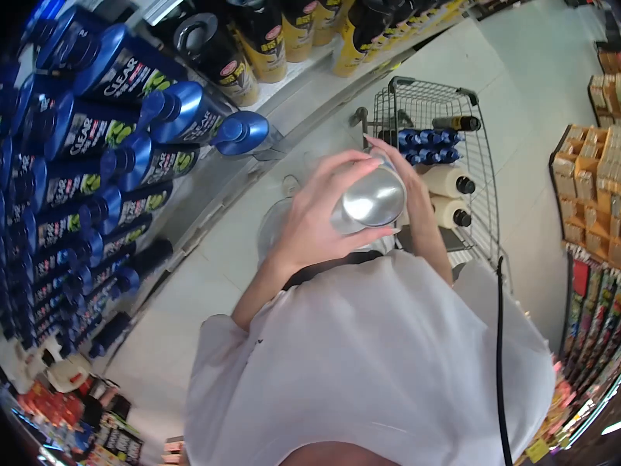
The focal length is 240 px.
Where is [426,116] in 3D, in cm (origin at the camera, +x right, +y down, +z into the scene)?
(50.2, -51.4, 86.8)

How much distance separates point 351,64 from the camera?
1.283 ft

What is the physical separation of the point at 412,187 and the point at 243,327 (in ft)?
1.305

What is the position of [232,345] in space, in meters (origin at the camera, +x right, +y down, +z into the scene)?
(-0.118, 0.165, 0.311)

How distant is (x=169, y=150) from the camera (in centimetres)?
29.4

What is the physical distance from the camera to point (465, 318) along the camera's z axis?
0.210m

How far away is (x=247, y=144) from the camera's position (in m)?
0.353

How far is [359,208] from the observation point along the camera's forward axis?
23.1cm

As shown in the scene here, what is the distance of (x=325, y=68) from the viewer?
460 millimetres

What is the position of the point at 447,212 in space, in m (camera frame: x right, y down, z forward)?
(0.465, -0.070, 0.715)

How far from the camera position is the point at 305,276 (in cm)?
38.2

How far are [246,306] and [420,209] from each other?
360 millimetres

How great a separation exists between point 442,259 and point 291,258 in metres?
0.299

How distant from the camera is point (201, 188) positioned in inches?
20.55

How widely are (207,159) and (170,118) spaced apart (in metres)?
0.257

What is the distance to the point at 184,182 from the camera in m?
0.483
